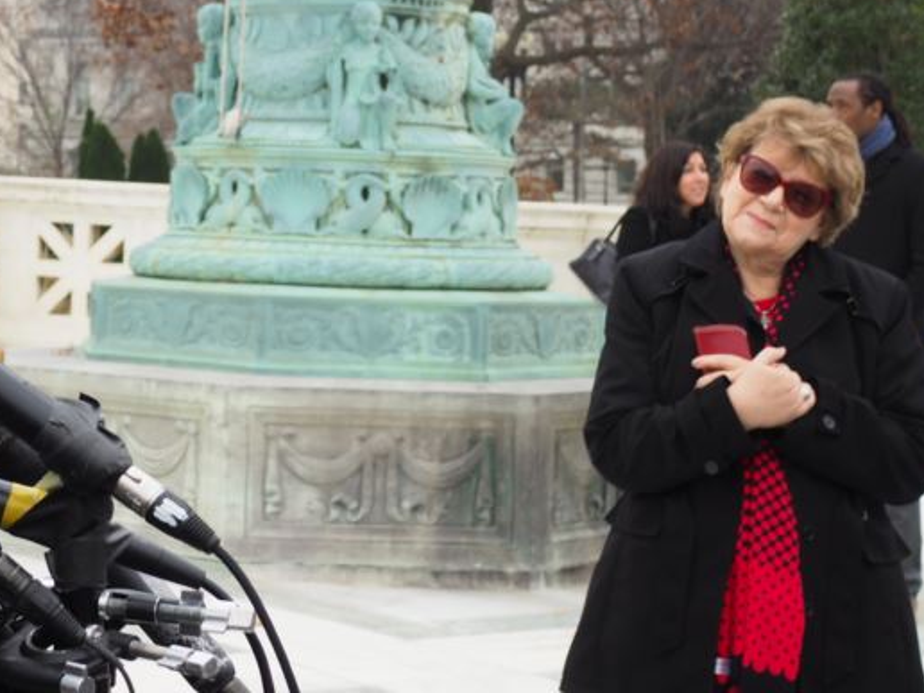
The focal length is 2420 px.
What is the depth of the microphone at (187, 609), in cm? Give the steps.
Opposite edges: (99, 604), (255, 620)
Physical size parallel to the image plane ≈ 14.4 cm
Size in the image = √((255 − 99)² + (620 − 604)²) = 157 px
Distance from the camera = focal length × physical size ÷ size in the image = 2420 × 14.4 ÷ 157 = 222.0 cm
